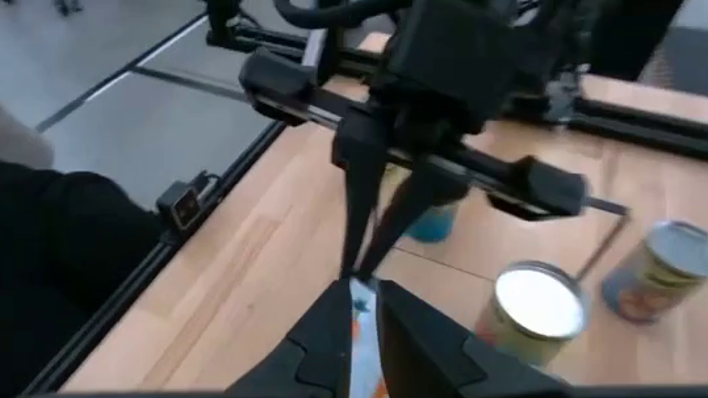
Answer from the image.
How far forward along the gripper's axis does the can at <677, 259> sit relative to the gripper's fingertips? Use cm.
26.8 centimetres

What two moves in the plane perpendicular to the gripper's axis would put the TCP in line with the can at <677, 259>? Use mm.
Right 320 millimetres, then down 109 millimetres

